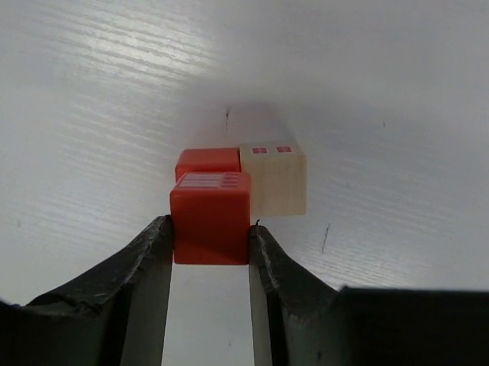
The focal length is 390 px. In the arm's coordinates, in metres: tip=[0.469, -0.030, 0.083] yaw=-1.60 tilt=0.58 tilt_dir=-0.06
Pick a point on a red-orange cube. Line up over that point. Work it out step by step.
Red-orange cube: pixel (210, 218)
Going straight down, the gripper lands at: (211, 230)
Gap right in the image ≈ 0.000 m
Gap up in the image ≈ 0.006 m
Image right, in the arm's axes = (cos(yaw), sin(yaw)) = (cos(-1.60), sin(-1.60)) = (-0.029, -1.000)
Image up, in the arm's axes = (-sin(yaw), cos(yaw)) = (1.000, -0.029)
Move = gap right × image right + gap up × image up = 0.000 × (-0.029, -1.000) + 0.006 × (1.000, -0.029) = (0.006, 0.000) m
Goal = tip + move = (0.469, -0.030) + (0.006, 0.000) = (0.475, -0.030) m
Length of the move = √(0.006² + 0.000²) = 0.006 m
Lined up to begin with (within 0.02 m)? 0.006 < 0.02, so yes
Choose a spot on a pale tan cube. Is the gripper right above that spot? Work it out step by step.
Pale tan cube: pixel (274, 180)
Going straight down, the gripper lands at: (211, 230)
Gap right in the image ≈ 0.028 m
Gap up in the image ≈ 0.011 m
Image right, in the arm's axes = (cos(yaw), sin(yaw)) = (cos(-1.60), sin(-1.60)) = (-0.029, -1.000)
Image up, in the arm's axes = (-sin(yaw), cos(yaw)) = (1.000, -0.029)
Move = gap right × image right + gap up × image up = 0.028 × (-0.029, -1.000) + 0.011 × (1.000, -0.029) = (0.010, -0.028) m
Goal = tip + move = (0.469, -0.030) + (0.010, -0.028) = (0.479, -0.058) m
Length of the move = √(0.010² + (-0.028)²) = 0.030 m
Lined up (within 0.02 m)? 0.030 ≥ 0.02, so no
